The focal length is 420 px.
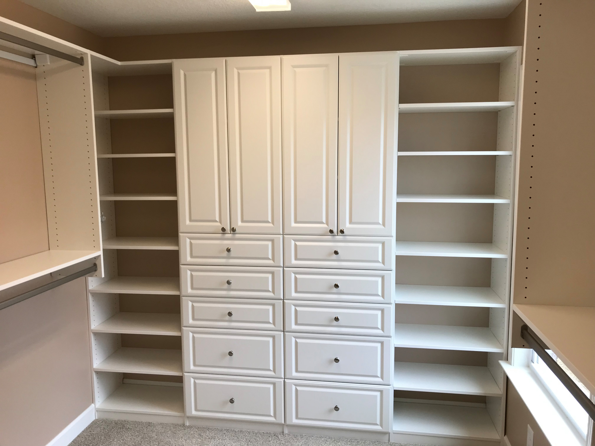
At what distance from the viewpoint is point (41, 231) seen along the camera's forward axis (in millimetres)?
2338

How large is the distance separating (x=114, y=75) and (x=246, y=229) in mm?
1484

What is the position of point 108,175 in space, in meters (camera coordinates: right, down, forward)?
(-1.33, -0.34, 2.93)

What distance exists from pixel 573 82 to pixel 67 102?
2322 millimetres

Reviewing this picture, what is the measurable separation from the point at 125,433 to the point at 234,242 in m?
1.43

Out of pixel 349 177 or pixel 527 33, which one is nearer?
pixel 527 33

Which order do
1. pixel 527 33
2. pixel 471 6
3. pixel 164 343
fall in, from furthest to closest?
1. pixel 164 343
2. pixel 471 6
3. pixel 527 33

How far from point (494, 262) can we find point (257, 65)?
191 cm

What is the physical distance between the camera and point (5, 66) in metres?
2.10

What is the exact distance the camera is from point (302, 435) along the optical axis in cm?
261

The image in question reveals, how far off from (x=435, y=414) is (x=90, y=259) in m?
2.35

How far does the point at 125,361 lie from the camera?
113 inches

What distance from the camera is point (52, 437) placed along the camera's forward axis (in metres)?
2.42

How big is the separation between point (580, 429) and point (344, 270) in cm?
131

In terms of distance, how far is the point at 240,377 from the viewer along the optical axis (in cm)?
262

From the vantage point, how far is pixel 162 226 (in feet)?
9.84

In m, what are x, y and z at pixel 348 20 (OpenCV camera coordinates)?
(0.32, -1.27, 2.59)

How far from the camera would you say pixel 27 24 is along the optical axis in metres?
2.30

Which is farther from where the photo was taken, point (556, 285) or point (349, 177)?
point (349, 177)

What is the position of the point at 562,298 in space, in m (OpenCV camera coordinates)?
(0.84, 0.24, 1.32)

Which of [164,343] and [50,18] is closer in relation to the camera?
[50,18]

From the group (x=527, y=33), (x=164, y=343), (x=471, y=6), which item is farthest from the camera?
(x=164, y=343)

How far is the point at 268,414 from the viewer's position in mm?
2619
